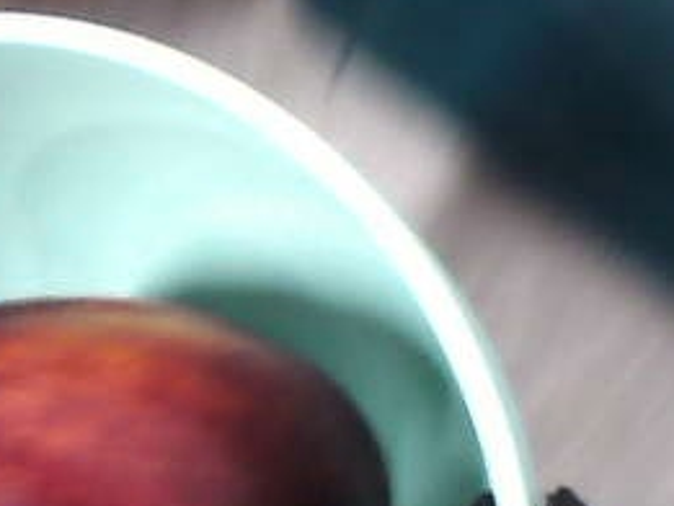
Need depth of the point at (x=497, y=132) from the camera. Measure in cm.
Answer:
24.2
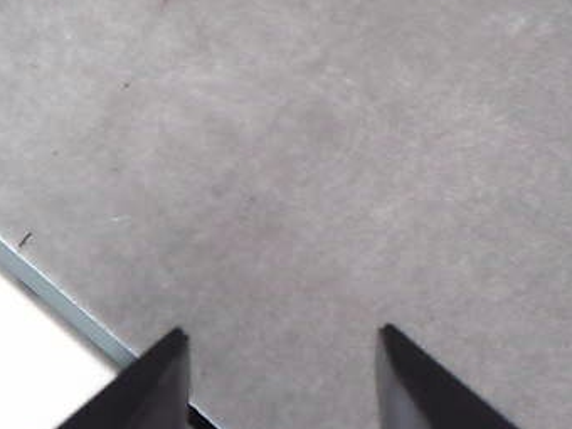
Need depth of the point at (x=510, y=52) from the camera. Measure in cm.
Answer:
32.7
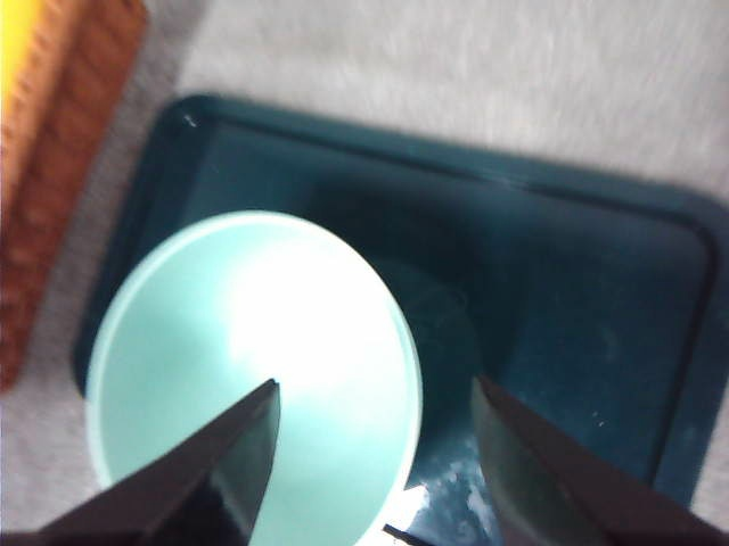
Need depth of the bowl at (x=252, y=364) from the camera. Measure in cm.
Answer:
22.2
